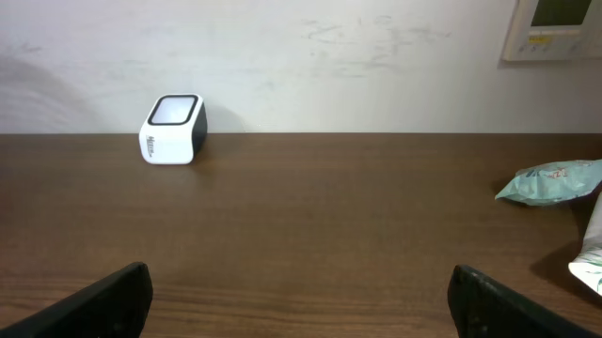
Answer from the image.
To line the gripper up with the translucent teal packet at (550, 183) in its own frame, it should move 31.5 centimeters to the right and 10.4 centimeters down.
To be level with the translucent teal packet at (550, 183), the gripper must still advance 26.8 centimeters.
